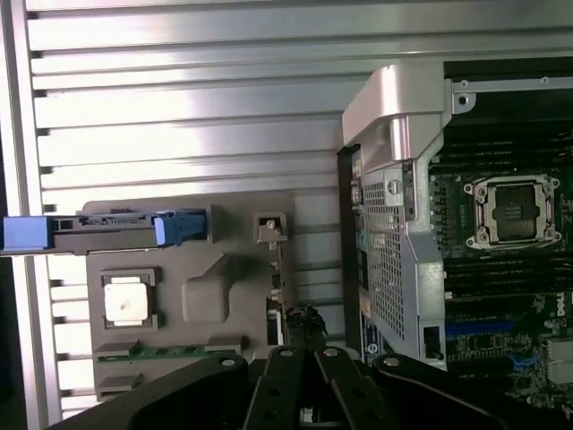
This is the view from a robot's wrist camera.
Operator: Depth reading at the gpu at (276,287), in cm?
Robot: 30.5 cm
Operator: Depth reading at the surface at (291,183), in cm?
Robot: 37.6 cm
Operator: Depth reading at the surface at (115,227), in cm?
Robot: 21.8 cm
Operator: Depth reading at the surface at (559,261), in cm?
Robot: 36.5 cm
Operator: Depth reading at the surface at (420,38), in cm?
Robot: 37.0 cm
Operator: Depth reading at the surface at (192,177), in cm?
Robot: 37.3 cm
Operator: Find which of the surface at (409,219) and the surface at (243,230) lies farther from the camera.
Robot: the surface at (243,230)
